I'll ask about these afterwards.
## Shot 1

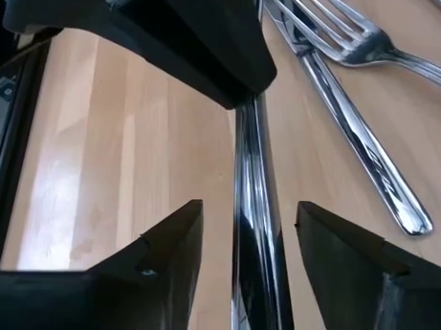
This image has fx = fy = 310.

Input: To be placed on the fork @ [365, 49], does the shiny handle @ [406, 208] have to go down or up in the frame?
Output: up
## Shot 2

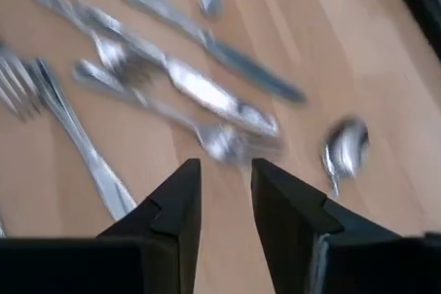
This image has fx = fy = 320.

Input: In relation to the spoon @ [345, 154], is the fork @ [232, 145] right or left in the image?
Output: left
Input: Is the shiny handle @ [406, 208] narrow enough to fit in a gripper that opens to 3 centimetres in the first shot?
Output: yes
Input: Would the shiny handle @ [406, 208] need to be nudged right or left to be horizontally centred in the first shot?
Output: left
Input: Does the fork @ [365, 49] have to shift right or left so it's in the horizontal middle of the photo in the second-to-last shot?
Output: left
